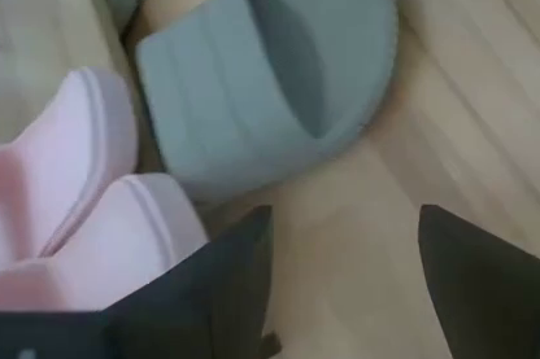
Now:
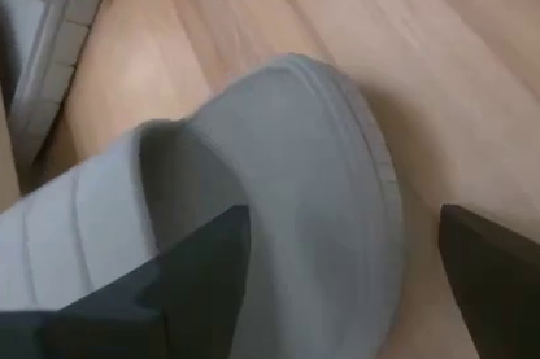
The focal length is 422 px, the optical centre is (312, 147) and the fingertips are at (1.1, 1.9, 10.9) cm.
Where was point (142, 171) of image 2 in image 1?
[252, 4]
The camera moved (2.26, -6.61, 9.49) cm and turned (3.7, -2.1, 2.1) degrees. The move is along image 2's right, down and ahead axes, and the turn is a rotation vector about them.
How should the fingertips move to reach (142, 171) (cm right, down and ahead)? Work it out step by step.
Match in image 1: (252, 4)
Lens distortion: small
With the camera's turn undone = (252, 4) rotated by (-3.7, 2.1, -2.1) degrees = (264, 36)
Disparity in y = 36 − 171 = -135 px
Pixels from centre = 36 − 147 = -111 px
Depth = (focal length × move down − pixels from centre × move ahead) / disparity = (422 × (-6.61) − (-111) × 9.49) / (-135) = (-2789.42 − (-1053.39)) / (-135) = -1736.03 / (-135) = 12.9 cm
Right of the camera = (x − centre x) × depth / focal length = (142 − 312) × 12.9 / 422 = -5.2 cm
Down from the camera = (y − centre y) × depth / focal length = (171 − 147) × 12.9 / 422 = 0.7 cm
From the fingertips = (right, down, depth) − fingertips = (-5.2, 0.7, 12.9) − (1.1, 1.9, 10.9) = (-6.3, -1.2, 2.0) cm
Would closing now pinch that exact spot? no
